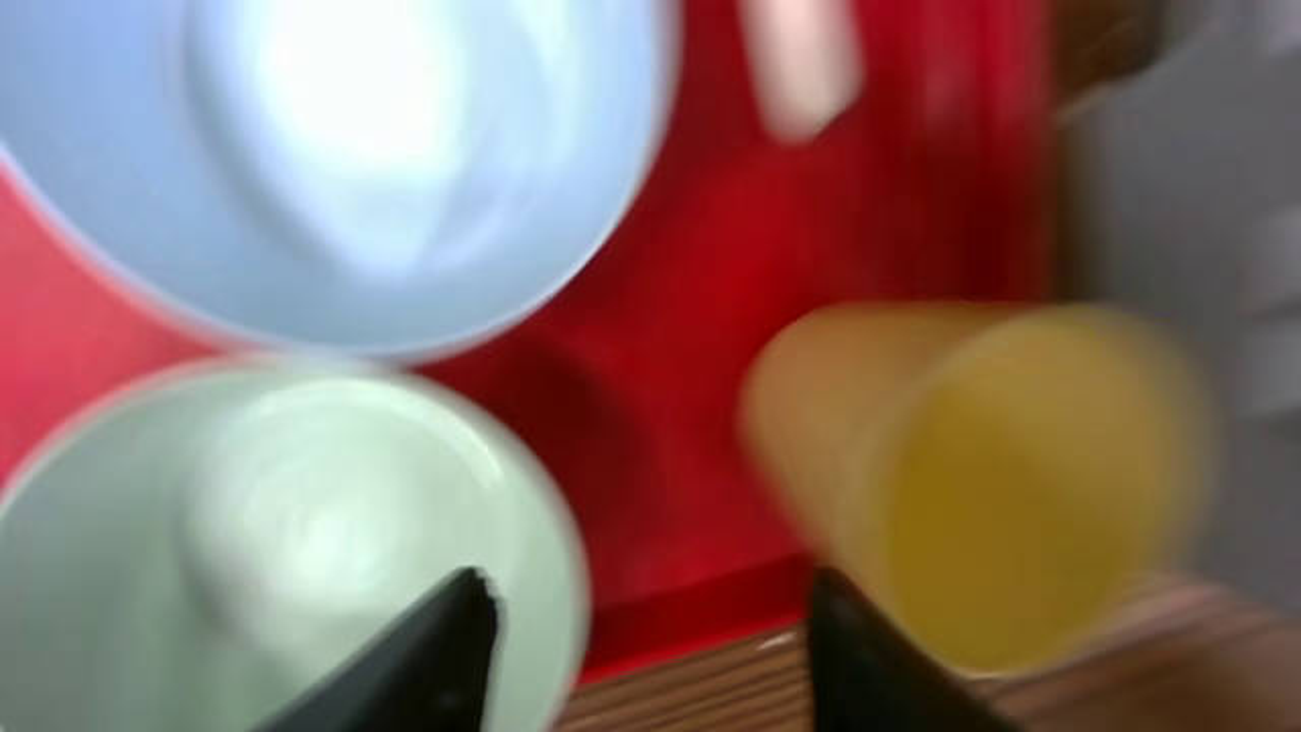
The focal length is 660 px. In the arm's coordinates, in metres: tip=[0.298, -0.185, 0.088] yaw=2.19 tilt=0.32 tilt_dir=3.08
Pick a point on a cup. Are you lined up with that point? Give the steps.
Cup: at (997, 468)
Spot straight below the gripper: (578, 415)
Offset right in the image ≈ 0.091 m
Offset up in the image ≈ 0.000 m
Image right, in the arm's axes = (cos(yaw), sin(yaw)) = (cos(2.19), sin(2.19)) = (-0.580, 0.814)
Image up, in the arm's axes = (-sin(yaw), cos(yaw)) = (-0.814, -0.580)
Move = offset right · image right + offset up · image up = 0.091 · (-0.580, 0.814) + 0.000 · (-0.814, -0.580) = (-0.053, 0.074) m
New position = tip + move = (0.298, -0.185) + (-0.053, 0.074) = (0.245, -0.111) m
Distance to move = √((-0.053)² + 0.074²) = 0.091 m
Lined up (within 0.02 m)? 0.091 ≥ 0.02, so no
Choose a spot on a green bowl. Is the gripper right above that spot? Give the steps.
Green bowl: at (246, 531)
Spot straight below the gripper: (578, 415)
Offset right in the image ≈ -0.087 m
Offset up in the image ≈ -0.026 m
Image right, in the arm's axes = (cos(yaw), sin(yaw)) = (cos(2.19), sin(2.19)) = (-0.580, 0.814)
Image up, in the arm's axes = (-sin(yaw), cos(yaw)) = (-0.814, -0.580)
Move = offset right · image right + offset up · image up = -0.087 · (-0.580, 0.814) + (-0.026) · (-0.814, -0.580) = (0.072, -0.056) m
New position = tip + move = (0.298, -0.185) + (0.072, -0.056) = (0.370, -0.241) m
Distance to move = √(0.072² + (-0.056)²) = 0.091 m
Lined up (within 0.02 m)? 0.091 ≥ 0.02, so no
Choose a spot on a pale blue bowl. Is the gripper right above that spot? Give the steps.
Pale blue bowl: at (389, 143)
Spot straight below the gripper: (578, 415)
Offset right in the image ≈ -0.045 m
Offset up in the image ≈ 0.073 m
Image right, in the arm's axes = (cos(yaw), sin(yaw)) = (cos(2.19), sin(2.19)) = (-0.580, 0.814)
Image up, in the arm's axes = (-sin(yaw), cos(yaw)) = (-0.814, -0.580)
Move = offset right · image right + offset up · image up = -0.045 · (-0.580, 0.814) + 0.073 · (-0.814, -0.580) = (-0.033, -0.079) m
New position = tip + move = (0.298, -0.185) + (-0.033, -0.079) = (0.265, -0.264) m
Distance to move = √((-0.033)² + (-0.079)²) = 0.086 m
Lined up (within 0.02 m)? 0.086 ≥ 0.02, so no
